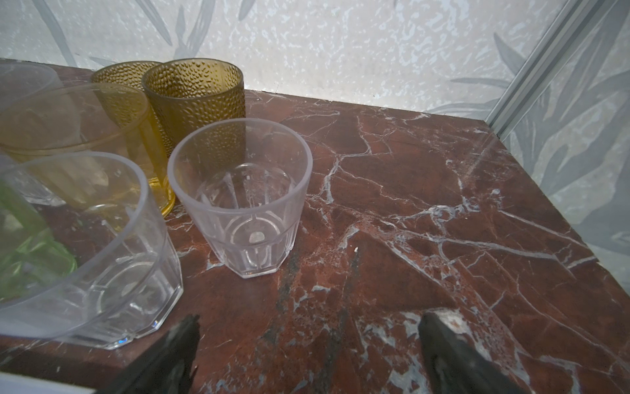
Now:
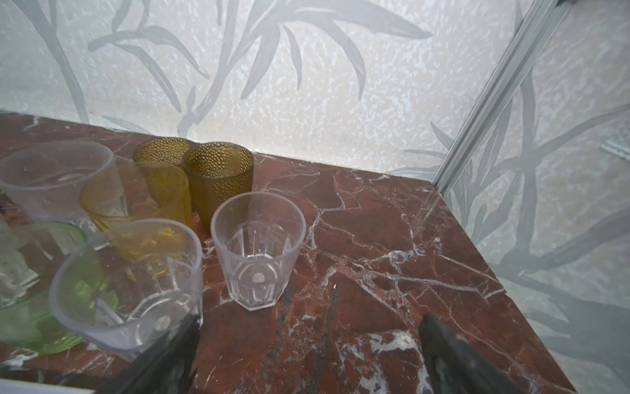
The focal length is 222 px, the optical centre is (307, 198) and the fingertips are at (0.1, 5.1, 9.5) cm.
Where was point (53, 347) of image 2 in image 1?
out of view
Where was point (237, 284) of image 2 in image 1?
[219, 245]
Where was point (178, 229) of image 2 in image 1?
[124, 166]
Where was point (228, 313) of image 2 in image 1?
[216, 280]
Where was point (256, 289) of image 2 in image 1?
[249, 251]
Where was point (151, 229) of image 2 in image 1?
[92, 169]
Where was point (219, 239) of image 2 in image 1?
[178, 182]
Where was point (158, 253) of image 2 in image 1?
[114, 204]
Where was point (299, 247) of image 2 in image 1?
[305, 195]
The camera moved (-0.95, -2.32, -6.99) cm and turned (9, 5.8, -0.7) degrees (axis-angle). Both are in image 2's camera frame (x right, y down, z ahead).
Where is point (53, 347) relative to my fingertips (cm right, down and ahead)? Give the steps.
Match in image 1: out of view, so can't triangulate
Estimated depth: about 17.8 cm
Right of the camera: about -20.4 cm
Down from the camera: about 11.2 cm
From the fingertips = (right, down, depth) - fingertips = (-20.4, 11.2, 17.8) - (0.1, 5.1, 9.5) = (-20.5, 6.1, 8.3) cm
Between the fingers? no
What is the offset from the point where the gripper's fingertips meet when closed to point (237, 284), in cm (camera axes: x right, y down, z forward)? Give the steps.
Match in image 1: (219, 245)
Lens distortion: small
With the camera's turn undone = (219, 245) rotated by (-9, -5.8, 0.7) degrees = (186, 285)
Disparity in x = 186 - 237 = -51 px
Pixels from centre = 186 - 307 = -121 px
Depth = (focal length * move right - pixels from centre * move ahead) / disparity = (222 * (-0.95) - (-121) * (-6.99)) / (-51) = (-210.9 - 845.79) / (-51) = -1056.69 / (-51) = 20.7 cm
Right of the camera: about -6.6 cm
Down from the camera: about 7.5 cm
From the fingertips = (right, down, depth) - fingertips = (-6.6, 7.5, 20.7) - (0.1, 5.1, 9.5) = (-6.7, 2.4, 11.2) cm
Between the fingers? no
